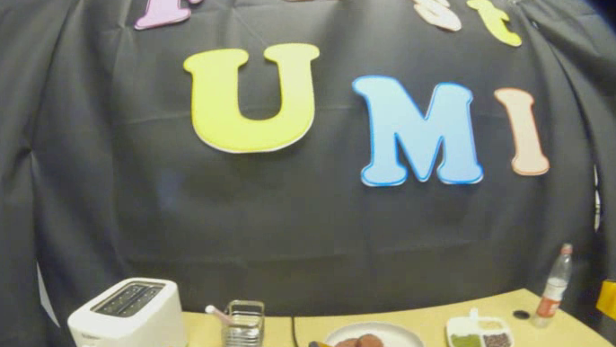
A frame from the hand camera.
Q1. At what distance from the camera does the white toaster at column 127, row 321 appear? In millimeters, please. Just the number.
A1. 309

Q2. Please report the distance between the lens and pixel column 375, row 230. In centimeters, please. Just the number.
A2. 70

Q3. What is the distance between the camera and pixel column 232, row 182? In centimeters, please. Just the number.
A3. 67

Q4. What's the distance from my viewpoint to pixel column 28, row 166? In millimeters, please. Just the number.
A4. 548

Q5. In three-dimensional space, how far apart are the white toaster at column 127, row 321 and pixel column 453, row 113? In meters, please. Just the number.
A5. 0.92

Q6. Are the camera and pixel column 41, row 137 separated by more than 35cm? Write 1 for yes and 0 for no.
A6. 1

